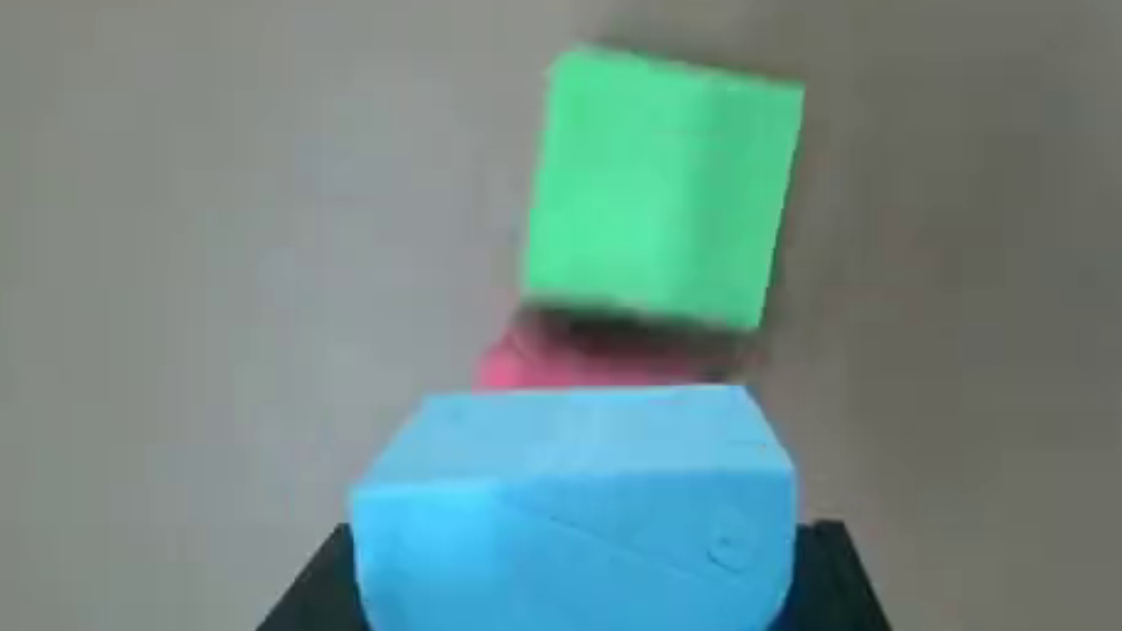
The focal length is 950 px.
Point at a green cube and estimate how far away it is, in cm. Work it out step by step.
Location: (661, 180)
Endpoints: (644, 315), (680, 65)
Span in pixels = √((680 - 644)² + (315 - 65)²) = 253 px
Physical span ≈ 6.3 cm
Distance = focal length × physical span / span in pixels = 950 × 6.3 / 253 = 23.7 cm
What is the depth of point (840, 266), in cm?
29.7
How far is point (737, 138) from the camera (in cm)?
23.5
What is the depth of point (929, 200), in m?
0.296
